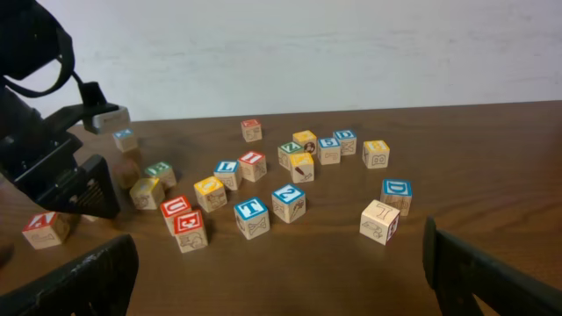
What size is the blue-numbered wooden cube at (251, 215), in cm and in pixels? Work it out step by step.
Actual span ≈ 4.2 cm
Endpoints: (245, 201), (260, 234)
Span in the image = √((260 - 245)² + (234 - 201)²) = 36 px
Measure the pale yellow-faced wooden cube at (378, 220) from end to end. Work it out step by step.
Actual span ≈ 3.9 cm
Endpoints: (362, 212), (395, 229)
Span in the image = √((395 - 362)² + (229 - 212)²) = 37 px
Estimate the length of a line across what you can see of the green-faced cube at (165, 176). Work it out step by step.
Actual span ≈ 4.1 cm
Endpoints: (153, 165), (175, 184)
Span in the image = √((175 - 153)² + (184 - 165)²) = 29 px
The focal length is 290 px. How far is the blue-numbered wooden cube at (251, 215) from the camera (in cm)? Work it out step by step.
Depth = focal length · actual span / span in the image = 290 · 4.2 / 36 = 33.8 cm
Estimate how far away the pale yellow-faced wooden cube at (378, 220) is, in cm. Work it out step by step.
Depth = focal length · actual span / span in the image = 290 · 3.9 / 37 = 30.6 cm
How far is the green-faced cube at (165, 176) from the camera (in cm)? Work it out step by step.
Depth = focal length · actual span / span in the image = 290 · 4.1 / 29 = 41.0 cm
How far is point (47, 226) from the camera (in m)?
0.321
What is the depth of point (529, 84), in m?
0.577
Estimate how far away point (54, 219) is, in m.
0.331
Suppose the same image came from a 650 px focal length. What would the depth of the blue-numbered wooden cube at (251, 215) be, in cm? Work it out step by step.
Depth = focal length · actual span / span in the image = 650 · 4.2 / 36 = 75.8 cm
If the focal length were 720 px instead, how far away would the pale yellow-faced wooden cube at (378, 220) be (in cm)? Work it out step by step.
Depth = focal length · actual span / span in the image = 720 · 3.9 / 37 = 75.9 cm
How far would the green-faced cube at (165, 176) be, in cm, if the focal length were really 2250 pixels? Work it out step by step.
Depth = focal length · actual span / span in the image = 2250 · 4.1 / 29 = 318.1 cm
